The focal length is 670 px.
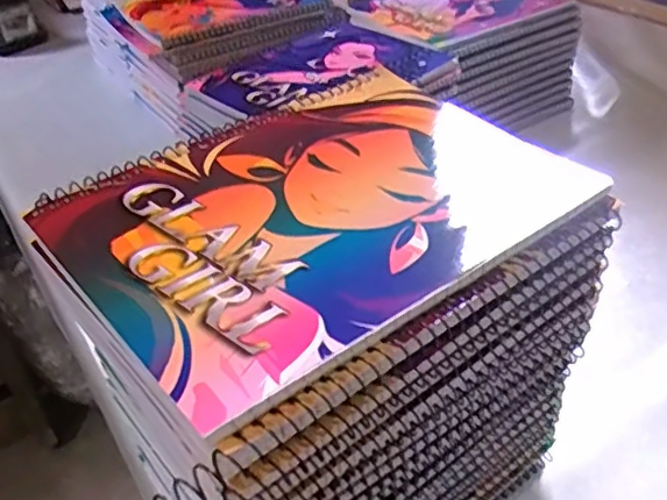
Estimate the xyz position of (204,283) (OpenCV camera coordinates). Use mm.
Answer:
(-46, 12, 241)

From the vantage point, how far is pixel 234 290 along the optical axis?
238 mm

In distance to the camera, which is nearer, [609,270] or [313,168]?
[313,168]

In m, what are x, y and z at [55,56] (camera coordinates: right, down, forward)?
(-0.382, -0.266, 0.944)

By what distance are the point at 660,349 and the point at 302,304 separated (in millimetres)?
358

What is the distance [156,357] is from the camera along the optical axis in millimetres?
211

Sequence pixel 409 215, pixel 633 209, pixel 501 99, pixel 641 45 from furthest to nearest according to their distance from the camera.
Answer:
pixel 641 45 → pixel 501 99 → pixel 633 209 → pixel 409 215

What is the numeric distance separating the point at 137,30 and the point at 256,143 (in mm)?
449

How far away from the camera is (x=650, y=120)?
0.73 metres

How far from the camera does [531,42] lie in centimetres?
68.4

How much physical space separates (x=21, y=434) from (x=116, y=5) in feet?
3.08

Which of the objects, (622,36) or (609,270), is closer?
(609,270)

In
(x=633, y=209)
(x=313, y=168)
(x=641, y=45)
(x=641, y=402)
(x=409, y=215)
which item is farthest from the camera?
(x=641, y=45)

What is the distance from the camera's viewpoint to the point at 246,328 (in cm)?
22.2

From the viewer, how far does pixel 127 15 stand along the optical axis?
708 mm

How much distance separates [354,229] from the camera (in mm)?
264

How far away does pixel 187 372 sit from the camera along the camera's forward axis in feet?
0.68

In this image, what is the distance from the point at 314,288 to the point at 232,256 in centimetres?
3.6

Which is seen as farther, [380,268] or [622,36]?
[622,36]

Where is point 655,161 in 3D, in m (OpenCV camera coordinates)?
(0.323, -0.089, 0.663)

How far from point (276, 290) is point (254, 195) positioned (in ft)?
0.20

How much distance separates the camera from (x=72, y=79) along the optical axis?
0.96 metres
